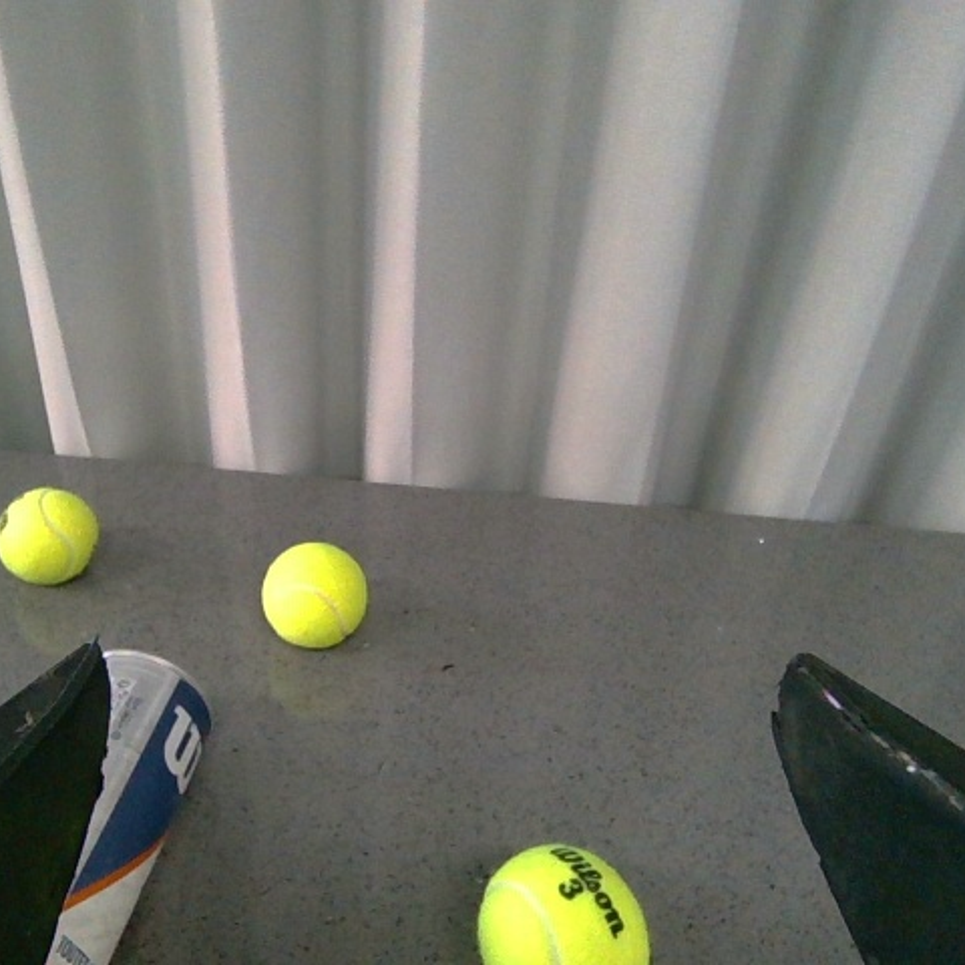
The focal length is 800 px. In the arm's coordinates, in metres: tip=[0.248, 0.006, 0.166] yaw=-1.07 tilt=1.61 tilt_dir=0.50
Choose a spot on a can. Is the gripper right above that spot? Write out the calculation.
Can: at (133, 803)
Going straight down, the gripper lands: below the picture
Error right in the picture ≈ -0.110 m
Error up in the picture ≈ 0.159 m
Picture right, in the arm's axes = (cos(yaw), sin(yaw)) = (cos(-1.07), sin(-1.07)) = (0.480, -0.877)
Picture up, in the arm's axes = (-sin(yaw), cos(yaw)) = (0.877, 0.480)
Move = error right · picture right + error up · picture up = -0.110 · (0.480, -0.877) + 0.159 · (0.877, 0.480) = (0.087, 0.173) m
New position = tip + move = (0.248, 0.006) + (0.087, 0.173) = (0.335, 0.179) m
Length of the move = √(0.087² + 0.173²) = 0.194 m
Lined up (within 0.02 m)? 0.194 ≥ 0.02, so no
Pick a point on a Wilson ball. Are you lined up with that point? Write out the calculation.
Wilson ball: at (563, 911)
Going straight down, the gripper lands: below the picture
Error right in the picture ≈ 0.062 m
Error up in the picture ≈ 0.112 m
Picture right, in the arm's axes = (cos(yaw), sin(yaw)) = (cos(-1.07), sin(-1.07)) = (0.480, -0.877)
Picture up, in the arm's axes = (-sin(yaw), cos(yaw)) = (0.877, 0.480)
Move = error right · picture right + error up · picture up = 0.062 · (0.480, -0.877) + 0.112 · (0.877, 0.480) = (0.128, -0.001) m
New position = tip + move = (0.248, 0.006) + (0.128, -0.001) = (0.376, 0.005) m
Length of the move = √(0.128² + (-0.001)²) = 0.128 m
Lined up (within 0.02 m)? 0.128 ≥ 0.02, so no
